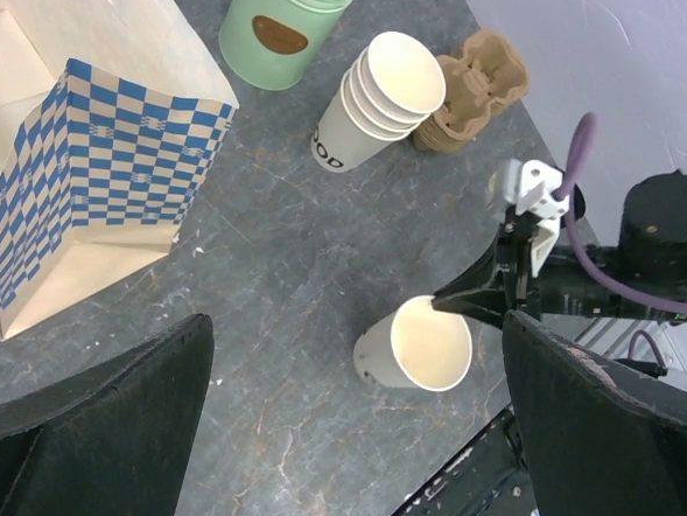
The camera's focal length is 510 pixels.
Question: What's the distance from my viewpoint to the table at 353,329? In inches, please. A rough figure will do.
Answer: roughly 22 inches

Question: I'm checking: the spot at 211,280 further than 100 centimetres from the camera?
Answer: no

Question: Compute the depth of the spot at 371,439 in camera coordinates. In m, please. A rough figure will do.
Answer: roughly 0.53 metres

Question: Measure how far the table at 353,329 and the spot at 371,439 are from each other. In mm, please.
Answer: roughly 116 millimetres

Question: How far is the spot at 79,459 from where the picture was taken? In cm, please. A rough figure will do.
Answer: roughly 8 centimetres

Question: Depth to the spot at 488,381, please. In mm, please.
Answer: roughly 619 millimetres

